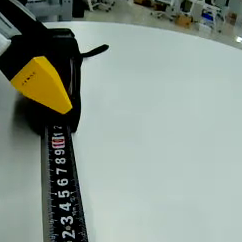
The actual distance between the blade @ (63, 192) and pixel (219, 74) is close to 39.8 cm.
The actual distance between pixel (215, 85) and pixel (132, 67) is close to 15.5 cm.
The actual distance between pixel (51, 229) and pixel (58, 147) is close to 6.9 cm.
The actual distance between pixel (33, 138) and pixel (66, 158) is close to 5.5 cm.
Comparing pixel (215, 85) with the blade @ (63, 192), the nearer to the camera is the blade @ (63, 192).
